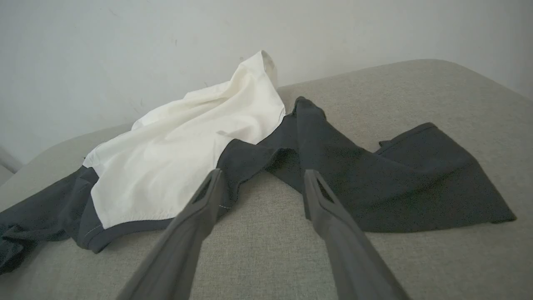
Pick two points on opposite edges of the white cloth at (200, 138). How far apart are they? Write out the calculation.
True size ≈ 28.6 cm
Edges: (95, 208), (276, 89)
Apparent size = sqrt((276 - 95)^2 + (208 - 89)^2) = 217 px
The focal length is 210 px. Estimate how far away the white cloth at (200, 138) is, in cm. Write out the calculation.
Distance = focal length * true size / apparent size = 210 * 28.6 / 217 = 27.7 cm
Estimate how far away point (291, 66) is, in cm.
54.7
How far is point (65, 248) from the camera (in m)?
0.234
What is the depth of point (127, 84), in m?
0.603
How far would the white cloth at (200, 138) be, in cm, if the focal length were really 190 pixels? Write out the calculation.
Distance = focal length * true size / apparent size = 190 * 28.6 / 217 = 25.0 cm
